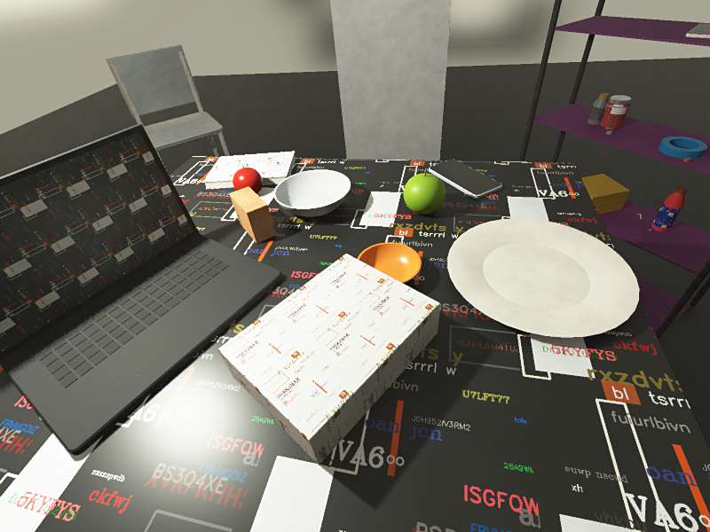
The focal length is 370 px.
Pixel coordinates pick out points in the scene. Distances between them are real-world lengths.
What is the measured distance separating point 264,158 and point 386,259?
0.48 metres

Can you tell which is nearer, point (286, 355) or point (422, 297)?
point (286, 355)

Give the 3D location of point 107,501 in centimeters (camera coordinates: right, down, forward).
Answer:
(-24.5, 23.3, 36.2)

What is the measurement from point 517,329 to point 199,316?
437 mm

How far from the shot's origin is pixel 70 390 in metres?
0.45

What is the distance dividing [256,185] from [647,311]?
62.74 inches

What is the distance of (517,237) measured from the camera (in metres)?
0.60

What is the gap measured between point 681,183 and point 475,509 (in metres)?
2.66

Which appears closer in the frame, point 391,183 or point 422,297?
point 422,297

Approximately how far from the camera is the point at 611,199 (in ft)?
4.70

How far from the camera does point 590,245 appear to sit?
56.4 centimetres

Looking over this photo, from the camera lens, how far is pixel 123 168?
1.833ft

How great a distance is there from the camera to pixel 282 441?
15.42 inches

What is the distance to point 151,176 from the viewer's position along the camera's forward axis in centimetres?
59.4

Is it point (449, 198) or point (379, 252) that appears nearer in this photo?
point (379, 252)

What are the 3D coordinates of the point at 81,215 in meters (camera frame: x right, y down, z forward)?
(-0.396, -0.073, 0.529)

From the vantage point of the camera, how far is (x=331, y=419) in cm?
34.8
